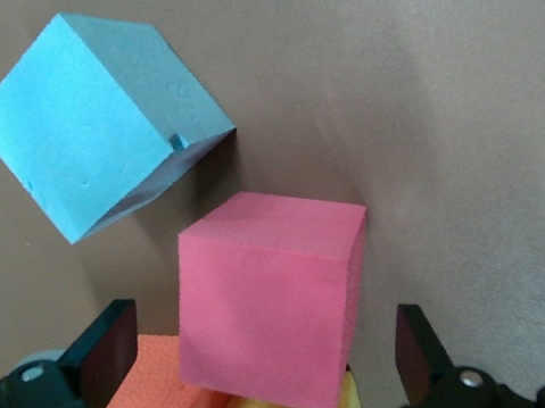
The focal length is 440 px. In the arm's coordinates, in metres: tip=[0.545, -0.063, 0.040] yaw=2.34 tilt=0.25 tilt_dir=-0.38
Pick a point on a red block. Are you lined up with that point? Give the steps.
Red block: pixel (270, 298)
Going straight down, the gripper lands at: (267, 325)
Error right in the picture ≈ 0.005 m
Error up in the picture ≈ 0.017 m
Picture right, in the arm's axes = (cos(yaw), sin(yaw)) = (cos(2.34), sin(2.34)) = (-0.696, 0.718)
Picture up, in the arm's axes = (-sin(yaw), cos(yaw)) = (-0.718, -0.696)
Move = error right · picture right + error up · picture up = 0.005 · (-0.696, 0.718) + 0.017 · (-0.718, -0.696) = (-0.016, -0.008) m
New position = tip + move = (0.545, -0.063) + (-0.016, -0.008) = (0.529, -0.071) m
Length of the move = √((-0.016)² + (-0.008)²) = 0.018 m
Lined up (within 0.02 m)? 0.018 < 0.02, so yes
